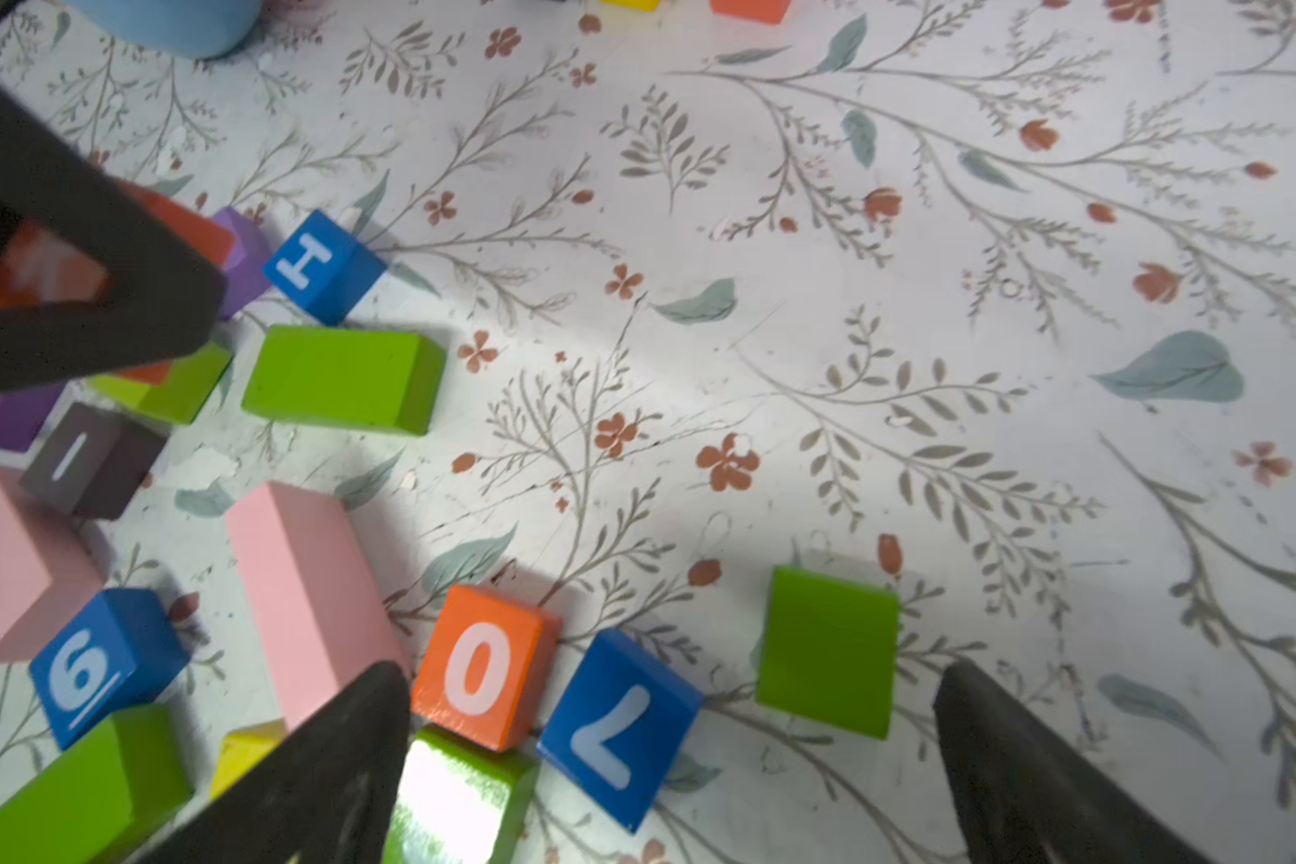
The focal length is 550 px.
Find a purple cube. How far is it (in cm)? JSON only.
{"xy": [249, 262], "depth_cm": 20.6}
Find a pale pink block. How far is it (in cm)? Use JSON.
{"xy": [315, 597], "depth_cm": 14.1}
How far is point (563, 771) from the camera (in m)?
0.129
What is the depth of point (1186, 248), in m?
0.158
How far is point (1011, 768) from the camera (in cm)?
7.7
